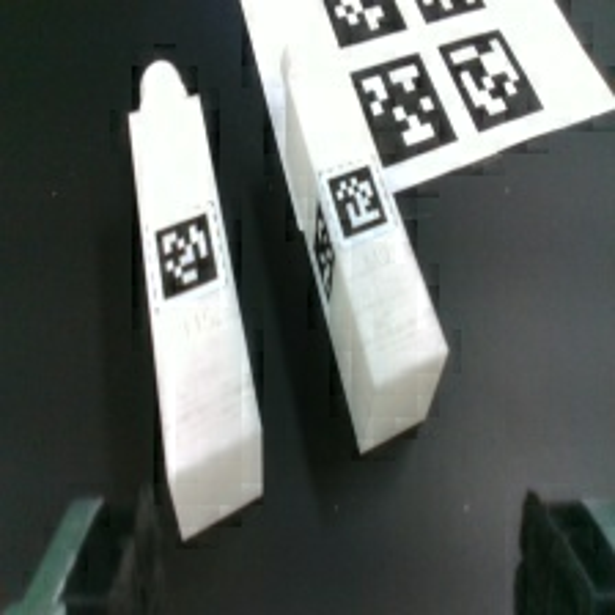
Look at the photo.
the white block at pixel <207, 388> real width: 0.030 m
